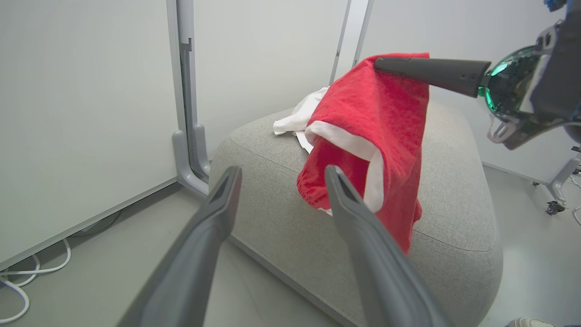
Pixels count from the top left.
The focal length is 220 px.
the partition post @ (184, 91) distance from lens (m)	0.666
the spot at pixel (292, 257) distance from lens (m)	0.422
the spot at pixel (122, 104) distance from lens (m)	0.525
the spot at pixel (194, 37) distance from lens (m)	0.615
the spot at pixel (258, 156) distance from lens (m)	0.434
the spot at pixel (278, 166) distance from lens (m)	0.411
